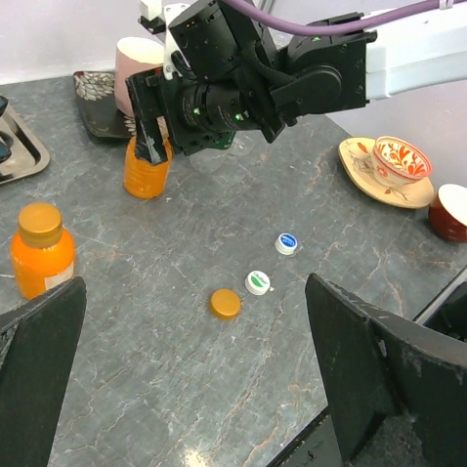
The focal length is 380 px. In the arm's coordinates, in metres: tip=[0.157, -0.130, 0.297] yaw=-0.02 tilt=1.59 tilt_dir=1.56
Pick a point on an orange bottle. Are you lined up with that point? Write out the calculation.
Orange bottle: pixel (146, 180)
Going straight down, the gripper lands at: (127, 447)
Error right in the image ≈ -0.019 m, ignoring height (the point only appears right of the landing spot because of the viewpoint)
Error up in the image ≈ 0.328 m
Image right, in the arm's axes = (cos(yaw), sin(yaw)) = (cos(-0.02), sin(-0.02)) = (1.000, -0.020)
Image up, in the arm's axes = (-sin(yaw), cos(yaw)) = (0.020, 1.000)
Move = error right × image right + error up × image up = -0.019 × (1.000, -0.020) + 0.328 × (0.020, 1.000) = (-0.012, 0.328) m
New position = tip + move = (0.157, -0.130) + (-0.012, 0.328) = (0.145, 0.198) m
Length of the move = √((-0.012)² + 0.328²) = 0.328 m
Lined up (within 0.02 m)? 0.328 ≥ 0.02, so no
